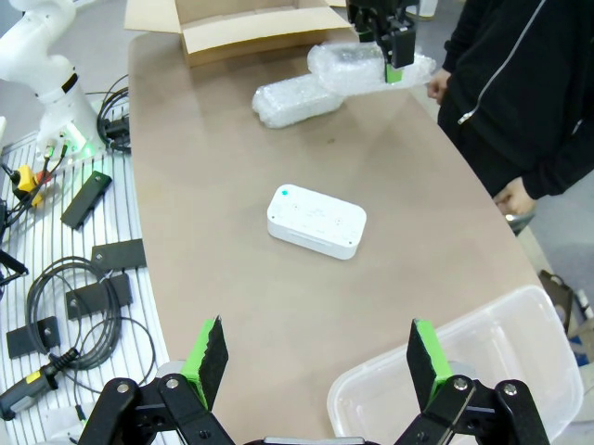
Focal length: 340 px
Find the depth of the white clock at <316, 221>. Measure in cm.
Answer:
Depth: 46.1 centimetres.
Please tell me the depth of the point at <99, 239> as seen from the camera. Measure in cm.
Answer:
63.8 centimetres from the camera.
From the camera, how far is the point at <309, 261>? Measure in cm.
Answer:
Estimated at 48.3 centimetres.
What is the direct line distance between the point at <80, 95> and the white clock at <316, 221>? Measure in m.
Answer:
Around 0.680 metres, point to point.
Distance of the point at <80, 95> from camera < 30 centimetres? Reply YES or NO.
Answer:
NO
